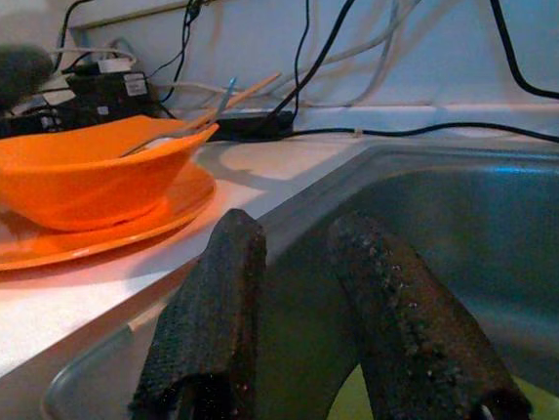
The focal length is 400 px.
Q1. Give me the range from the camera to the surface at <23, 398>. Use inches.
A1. 5.6 inches

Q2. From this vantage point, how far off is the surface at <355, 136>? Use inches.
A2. 19.6 inches

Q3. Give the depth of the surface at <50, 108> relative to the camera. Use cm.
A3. 62.6 centimeters

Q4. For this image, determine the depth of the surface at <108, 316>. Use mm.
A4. 188 millimeters

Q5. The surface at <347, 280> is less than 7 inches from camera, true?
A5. yep

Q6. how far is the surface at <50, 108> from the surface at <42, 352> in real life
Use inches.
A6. 22.8 inches

